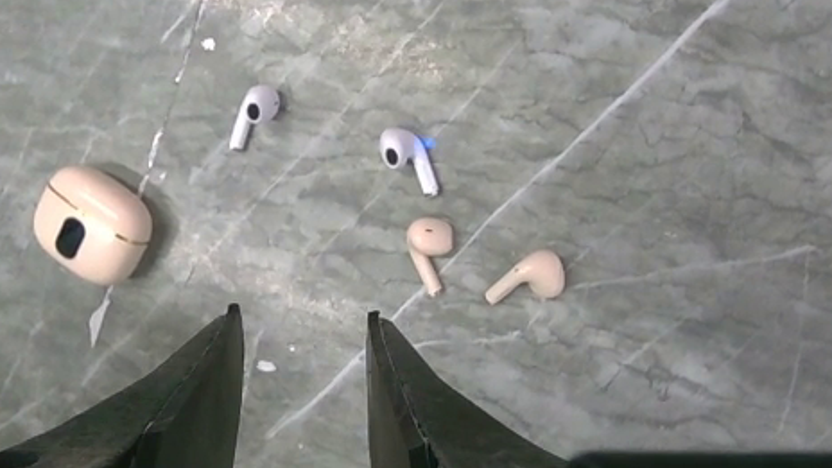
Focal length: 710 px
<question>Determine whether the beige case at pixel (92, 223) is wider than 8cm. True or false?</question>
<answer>False</answer>
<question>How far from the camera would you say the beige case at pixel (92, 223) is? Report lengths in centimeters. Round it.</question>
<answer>Roughly 30cm from the viewpoint.</answer>
